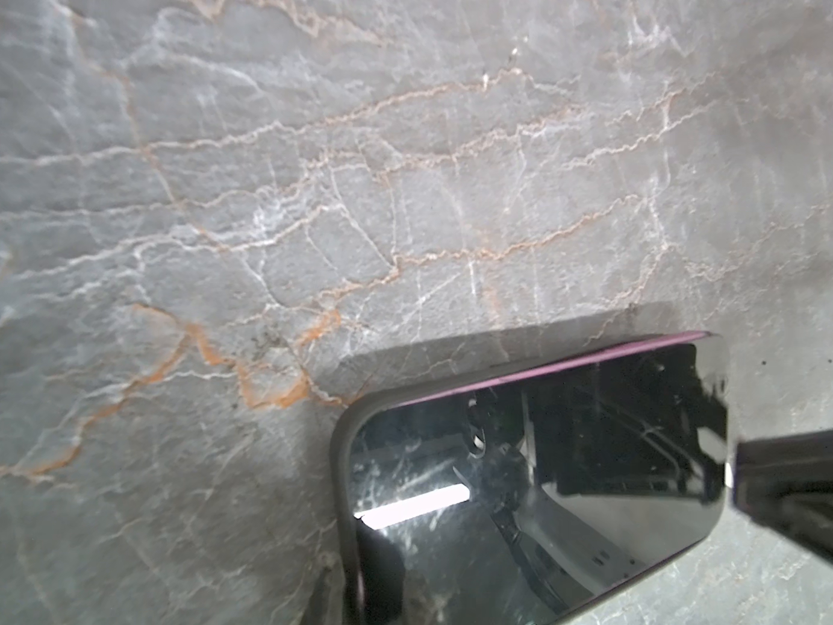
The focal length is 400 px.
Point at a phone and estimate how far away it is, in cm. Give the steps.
Location: (530, 480)
Endpoints: (507, 365), (562, 621)
Apparent size = √((562 - 507)² + (621 - 365)²) = 262 px
Actual size ≈ 7.5 cm
Depth = focal length · actual size / apparent size = 400 · 7.5 / 262 = 11.5 cm
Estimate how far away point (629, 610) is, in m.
0.148
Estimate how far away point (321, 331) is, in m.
0.100
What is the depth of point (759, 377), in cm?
18.6
